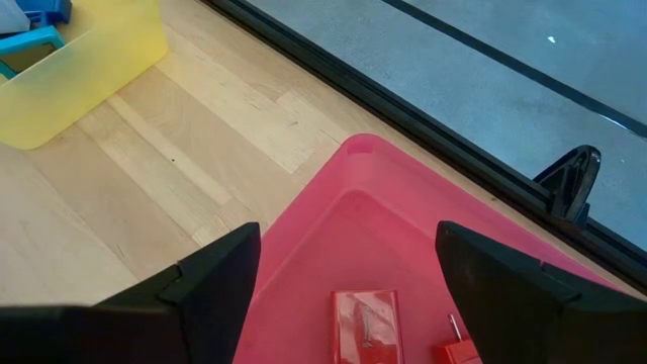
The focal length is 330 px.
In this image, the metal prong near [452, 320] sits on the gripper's right.
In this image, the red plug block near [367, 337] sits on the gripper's right.
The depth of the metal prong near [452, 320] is 9.4 inches.
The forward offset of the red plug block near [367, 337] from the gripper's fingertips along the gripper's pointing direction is 2.5 inches.
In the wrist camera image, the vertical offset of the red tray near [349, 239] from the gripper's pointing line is 3.2 inches down.
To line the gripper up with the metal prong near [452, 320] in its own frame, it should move 3.3 inches right and 4.8 inches down.
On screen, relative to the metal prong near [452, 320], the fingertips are higher.
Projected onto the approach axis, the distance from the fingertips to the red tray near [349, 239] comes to 5.3 inches.
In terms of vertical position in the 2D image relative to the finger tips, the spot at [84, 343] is further down.
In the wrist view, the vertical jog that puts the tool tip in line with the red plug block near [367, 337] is 4.3 inches down.
